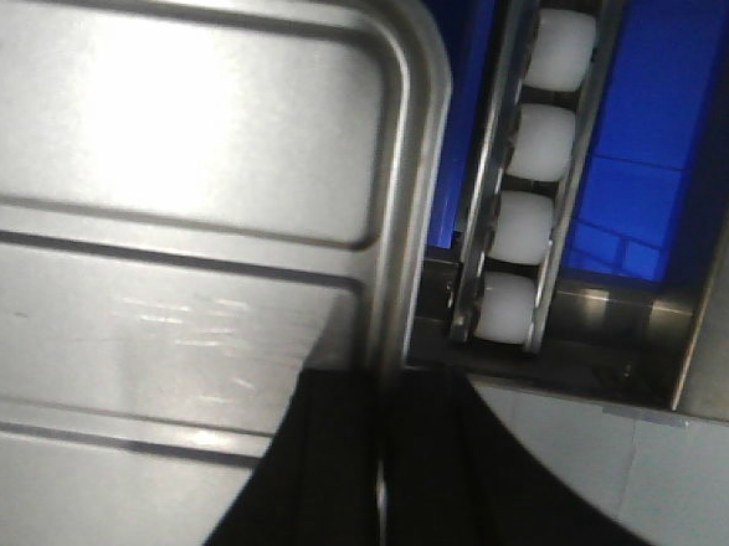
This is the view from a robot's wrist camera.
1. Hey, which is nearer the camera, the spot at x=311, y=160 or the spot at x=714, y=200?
Between the spot at x=311, y=160 and the spot at x=714, y=200, the one more in the foreground is the spot at x=311, y=160.
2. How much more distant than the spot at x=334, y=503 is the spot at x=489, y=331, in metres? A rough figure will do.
With the spot at x=334, y=503 set to zero depth, the spot at x=489, y=331 sits at 0.19 m.
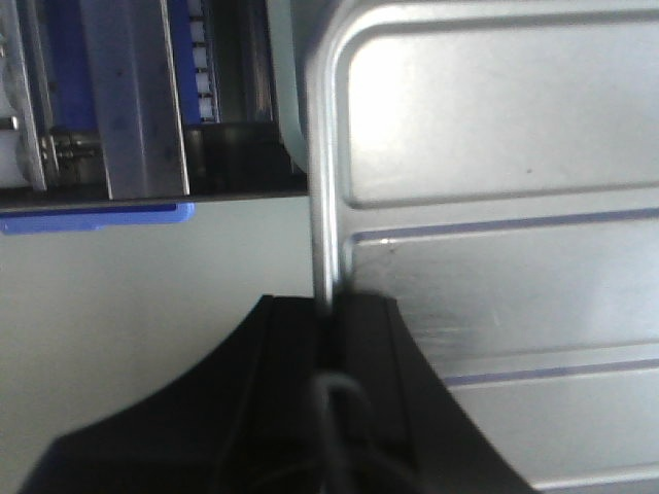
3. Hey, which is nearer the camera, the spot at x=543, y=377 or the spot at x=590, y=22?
Between the spot at x=543, y=377 and the spot at x=590, y=22, the one more in the foreground is the spot at x=590, y=22.
